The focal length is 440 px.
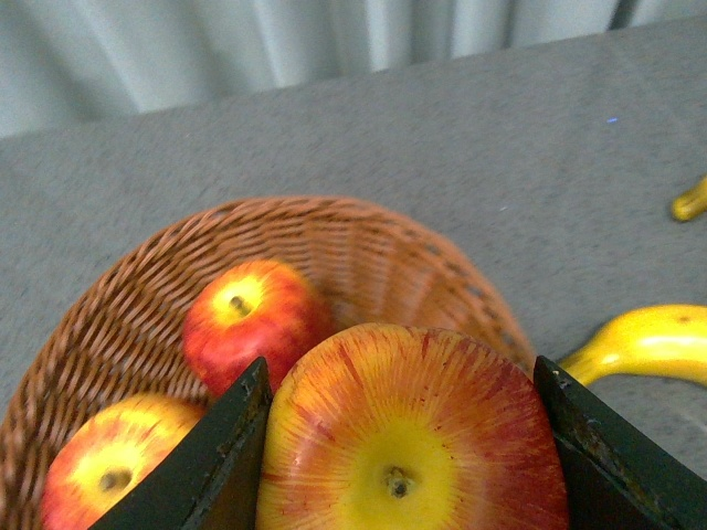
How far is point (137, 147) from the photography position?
41.2cm

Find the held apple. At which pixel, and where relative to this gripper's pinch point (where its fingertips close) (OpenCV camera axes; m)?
(409,437), offset (0.002, 0.010, -0.020)

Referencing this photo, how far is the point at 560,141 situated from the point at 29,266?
0.434m

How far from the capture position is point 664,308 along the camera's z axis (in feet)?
0.760

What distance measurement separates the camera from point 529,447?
0.263 feet

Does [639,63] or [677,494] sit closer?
[677,494]

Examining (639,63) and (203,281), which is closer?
(203,281)

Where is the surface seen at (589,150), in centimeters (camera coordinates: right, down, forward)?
(18.7, -9.6, 34.7)

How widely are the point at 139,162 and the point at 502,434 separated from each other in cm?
40.6

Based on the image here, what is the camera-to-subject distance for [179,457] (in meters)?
0.067

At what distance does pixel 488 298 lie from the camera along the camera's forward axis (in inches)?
8.10

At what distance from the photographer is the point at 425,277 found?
0.228 metres

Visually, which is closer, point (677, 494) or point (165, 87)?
point (677, 494)

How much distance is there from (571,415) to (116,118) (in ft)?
1.621

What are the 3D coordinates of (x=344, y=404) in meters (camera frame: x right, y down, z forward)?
(-0.002, 0.025, 0.082)

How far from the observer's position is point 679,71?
0.391 m

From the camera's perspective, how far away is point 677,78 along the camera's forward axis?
0.386 meters

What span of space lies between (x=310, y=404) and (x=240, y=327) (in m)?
0.120
